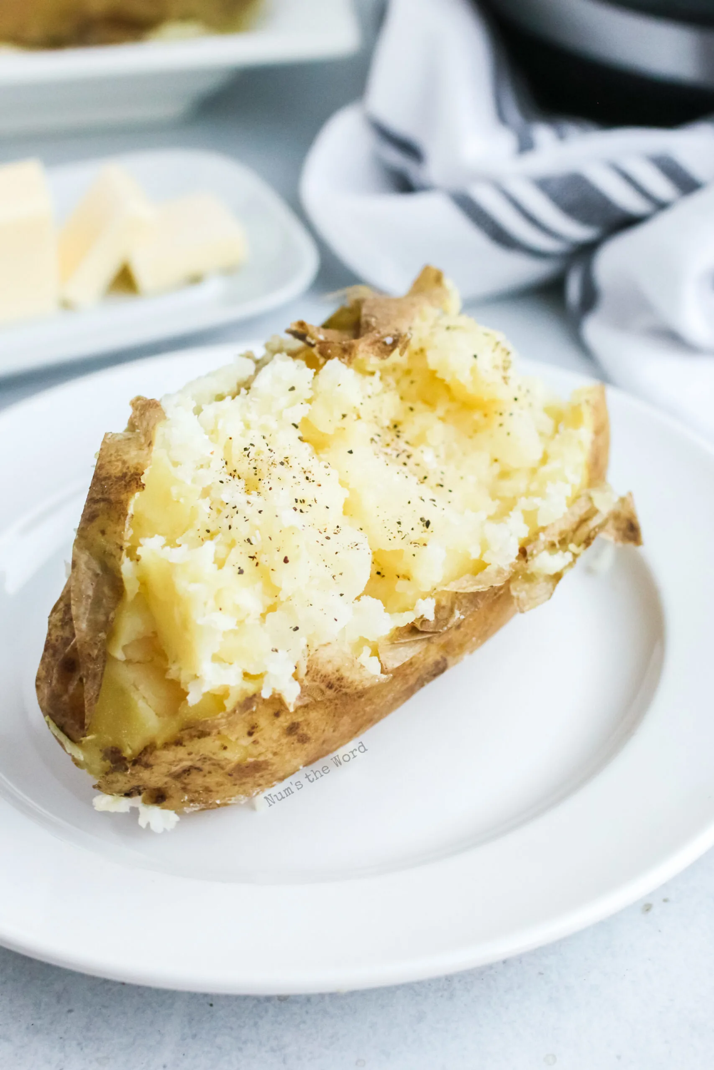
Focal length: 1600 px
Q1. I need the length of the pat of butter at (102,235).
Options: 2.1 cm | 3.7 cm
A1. 3.7 cm

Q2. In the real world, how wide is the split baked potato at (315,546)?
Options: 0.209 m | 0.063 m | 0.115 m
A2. 0.063 m

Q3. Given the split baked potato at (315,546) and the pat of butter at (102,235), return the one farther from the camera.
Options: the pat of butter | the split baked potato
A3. the pat of butter

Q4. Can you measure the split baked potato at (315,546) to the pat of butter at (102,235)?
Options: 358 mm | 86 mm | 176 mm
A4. 176 mm

